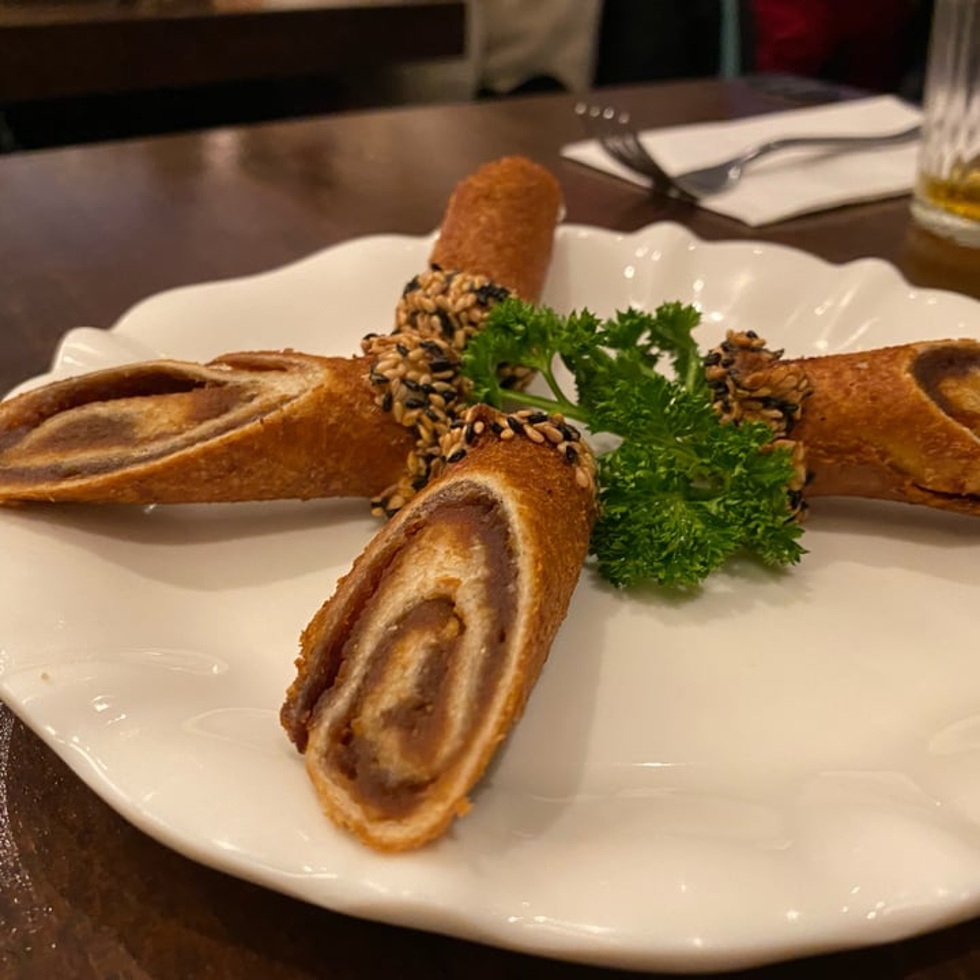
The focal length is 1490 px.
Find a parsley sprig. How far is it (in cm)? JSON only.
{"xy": [659, 434], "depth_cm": 35.5}
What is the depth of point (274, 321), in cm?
44.3
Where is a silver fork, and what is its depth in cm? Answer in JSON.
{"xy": [712, 174], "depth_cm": 58.5}
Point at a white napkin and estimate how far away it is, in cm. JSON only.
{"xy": [784, 166], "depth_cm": 60.8}
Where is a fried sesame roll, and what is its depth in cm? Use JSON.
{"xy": [444, 630], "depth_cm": 28.9}
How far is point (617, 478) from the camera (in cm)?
35.0
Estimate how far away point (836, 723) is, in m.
0.30
